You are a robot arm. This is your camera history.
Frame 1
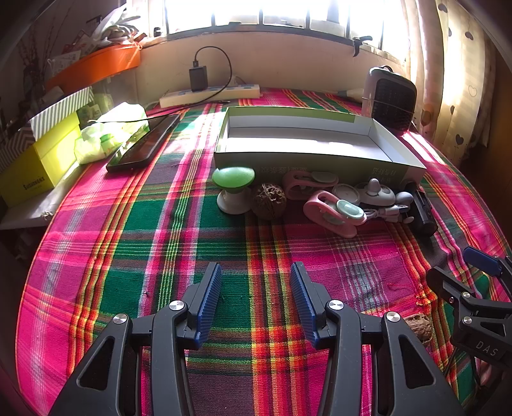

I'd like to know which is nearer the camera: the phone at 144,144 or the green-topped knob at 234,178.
green-topped knob
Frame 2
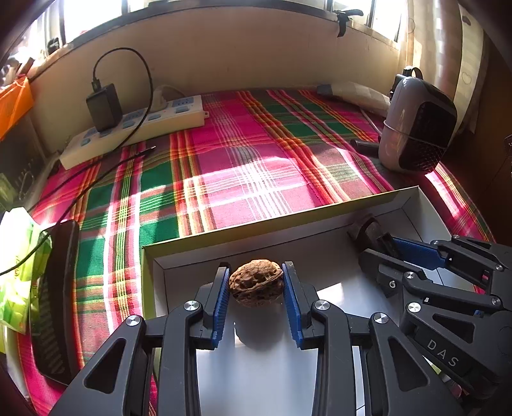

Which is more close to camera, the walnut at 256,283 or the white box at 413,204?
walnut
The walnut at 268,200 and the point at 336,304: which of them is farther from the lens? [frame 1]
walnut at 268,200
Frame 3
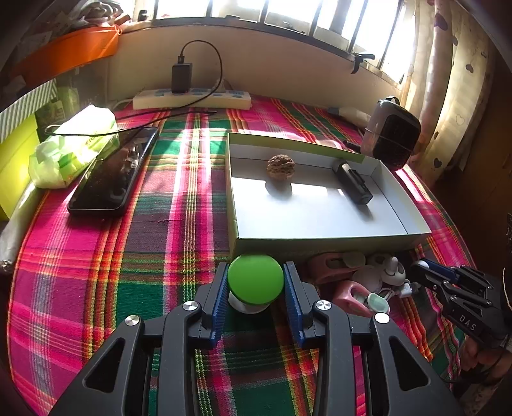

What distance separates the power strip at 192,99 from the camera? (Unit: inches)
13.1
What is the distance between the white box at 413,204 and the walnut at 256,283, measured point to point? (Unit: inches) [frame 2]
7.0
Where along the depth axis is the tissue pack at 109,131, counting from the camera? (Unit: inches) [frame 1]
9.1
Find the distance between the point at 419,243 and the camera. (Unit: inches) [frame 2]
4.4
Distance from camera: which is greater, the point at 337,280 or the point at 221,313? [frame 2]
point at 337,280
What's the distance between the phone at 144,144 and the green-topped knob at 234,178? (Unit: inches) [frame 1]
8.0
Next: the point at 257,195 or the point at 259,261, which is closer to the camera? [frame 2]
point at 259,261
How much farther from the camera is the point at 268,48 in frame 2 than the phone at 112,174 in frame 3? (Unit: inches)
4.7
